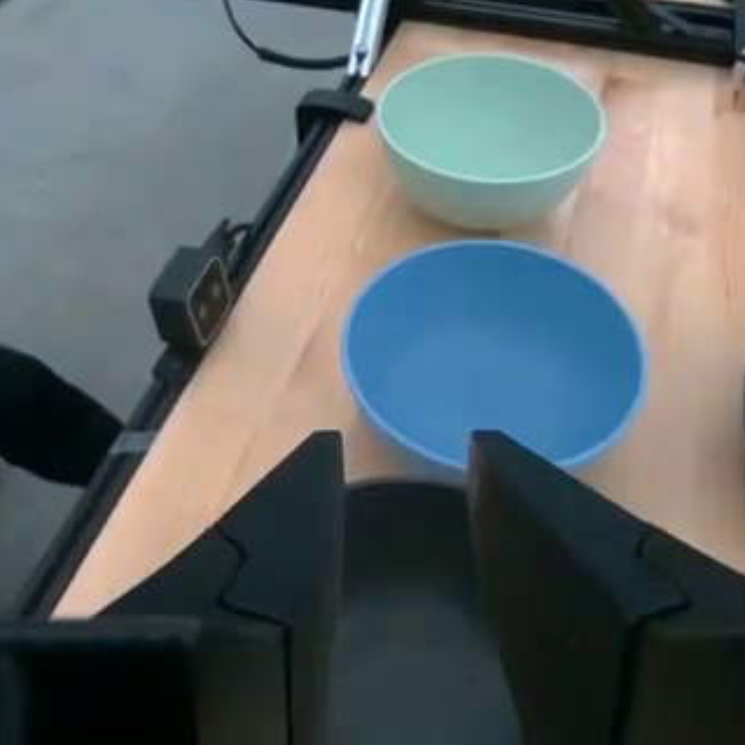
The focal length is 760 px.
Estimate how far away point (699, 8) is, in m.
0.712
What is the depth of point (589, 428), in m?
0.383
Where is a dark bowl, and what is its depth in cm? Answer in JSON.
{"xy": [421, 694], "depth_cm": 30.3}
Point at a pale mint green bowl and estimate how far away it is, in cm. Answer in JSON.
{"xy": [486, 117], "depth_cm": 56.0}
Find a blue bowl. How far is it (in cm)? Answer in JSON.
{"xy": [486, 339], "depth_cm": 44.7}
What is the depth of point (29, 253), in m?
1.690
